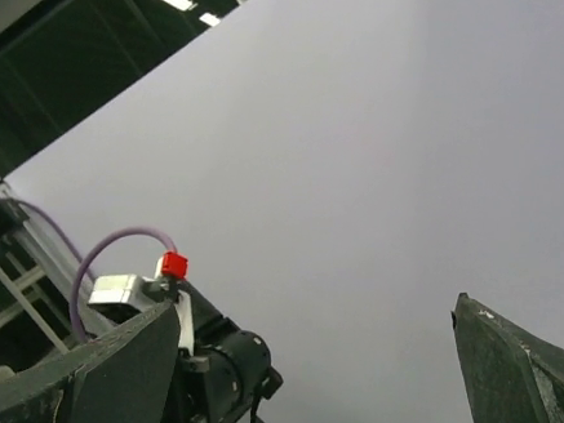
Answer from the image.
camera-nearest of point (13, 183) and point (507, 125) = Point (507, 125).
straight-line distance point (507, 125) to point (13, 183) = 0.816 meters.
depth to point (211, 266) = 0.889 meters.
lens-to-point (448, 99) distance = 0.766 meters.
